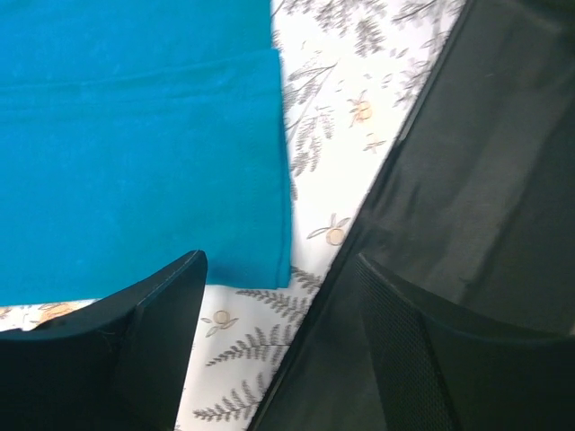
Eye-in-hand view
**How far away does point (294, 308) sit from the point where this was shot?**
It's 18.3 centimeters away.

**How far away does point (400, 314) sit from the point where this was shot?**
It's 9.1 centimeters away.

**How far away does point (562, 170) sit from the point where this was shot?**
It's 17.2 centimeters away.

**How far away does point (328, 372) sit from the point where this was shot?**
It's 18.6 centimeters away.

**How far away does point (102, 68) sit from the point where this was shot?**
It's 17.9 centimeters away.

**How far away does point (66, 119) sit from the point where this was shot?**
It's 18.2 centimeters away.

